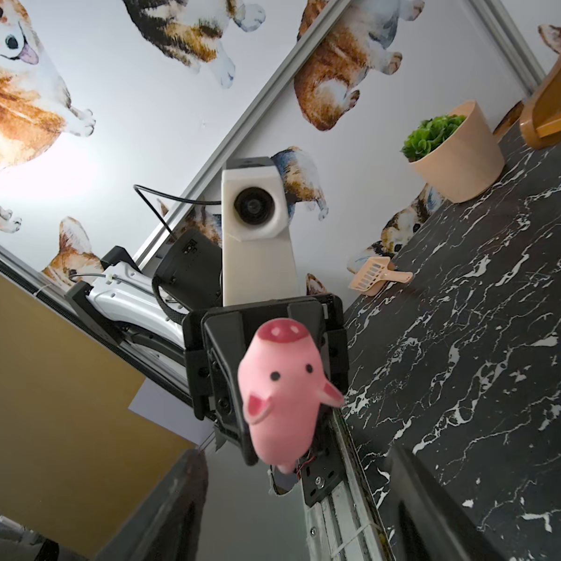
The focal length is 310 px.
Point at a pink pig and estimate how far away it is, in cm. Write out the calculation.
Position in the image: (280, 441)
Endpoints: (253, 337), (310, 444)
Span in pixels = √((310 - 253)² + (444 - 337)²) = 121 px
Actual span ≈ 3.5 cm
Distance = focal length · actual span / span in pixels = 310 · 3.5 / 121 = 9.0 cm
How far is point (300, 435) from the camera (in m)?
0.092
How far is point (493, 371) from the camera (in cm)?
33.7
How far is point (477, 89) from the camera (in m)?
0.682
